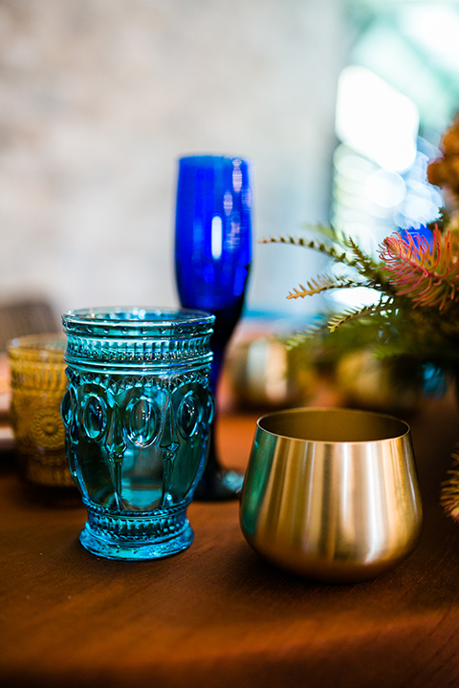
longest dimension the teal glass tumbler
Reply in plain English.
From one end to the other, the teal glass tumbler is roughly 13.1 centimeters.

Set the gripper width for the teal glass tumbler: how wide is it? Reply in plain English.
The estimated width of the teal glass tumbler is 7.5 centimeters.

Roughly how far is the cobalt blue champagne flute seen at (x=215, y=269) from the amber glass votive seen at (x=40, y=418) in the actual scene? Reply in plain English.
The Euclidean distance from the cobalt blue champagne flute seen at (x=215, y=269) to the amber glass votive seen at (x=40, y=418) measures 14.6 centimeters.

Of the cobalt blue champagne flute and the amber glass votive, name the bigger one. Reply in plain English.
Between the cobalt blue champagne flute and the amber glass votive, the physically larger object is the cobalt blue champagne flute.

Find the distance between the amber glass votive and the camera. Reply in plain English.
From the viewpoint of this photo, the amber glass votive is 56.9 centimeters away.

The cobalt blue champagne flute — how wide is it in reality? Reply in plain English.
The cobalt blue champagne flute is roughly 4.4 centimeters across.

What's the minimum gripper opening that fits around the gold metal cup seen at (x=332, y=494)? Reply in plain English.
The width across the gold metal cup seen at (x=332, y=494) works out to 8.9 centimeters.

